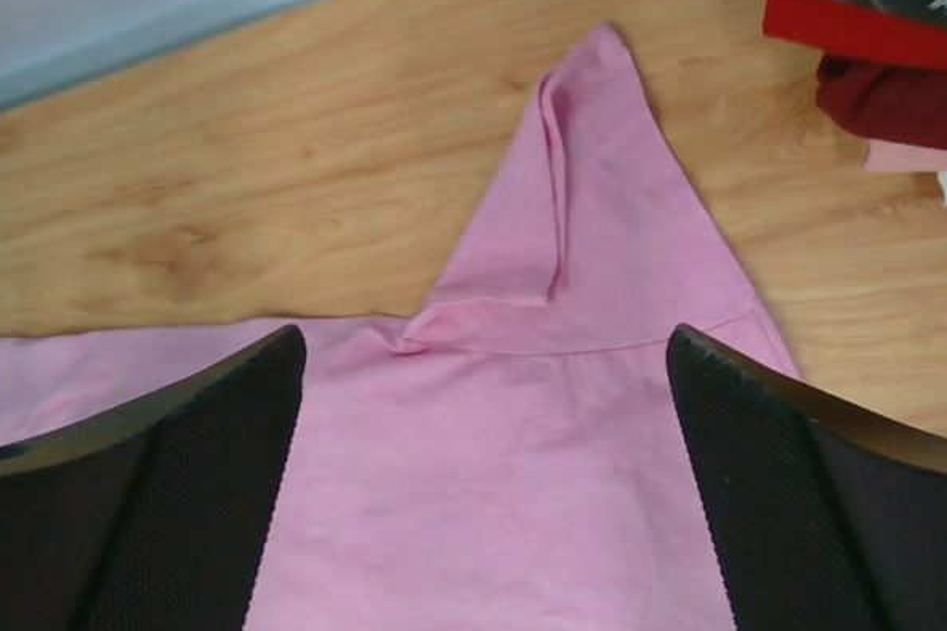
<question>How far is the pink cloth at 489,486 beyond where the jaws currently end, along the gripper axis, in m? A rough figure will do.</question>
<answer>0.06</answer>
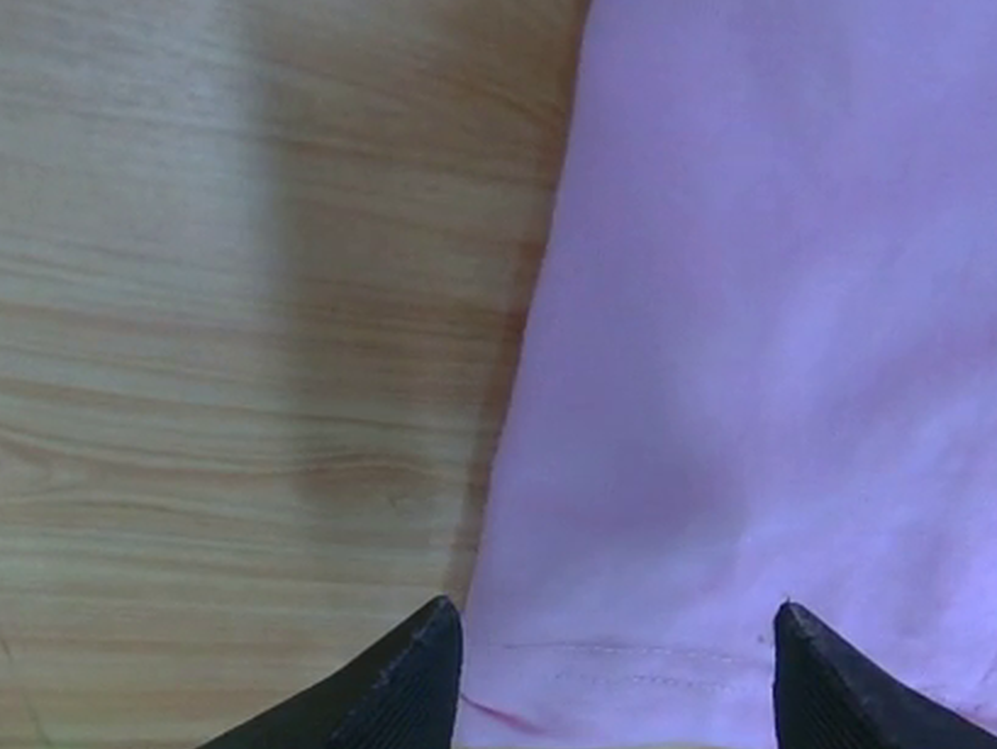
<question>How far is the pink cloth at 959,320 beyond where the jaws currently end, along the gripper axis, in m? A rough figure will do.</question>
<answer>0.04</answer>
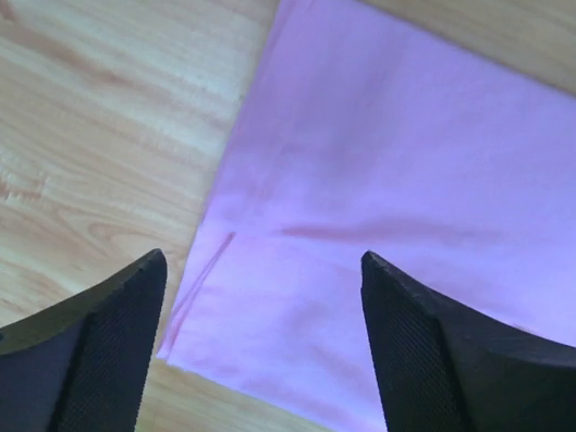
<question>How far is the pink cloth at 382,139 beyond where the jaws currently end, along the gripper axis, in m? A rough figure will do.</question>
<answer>0.07</answer>
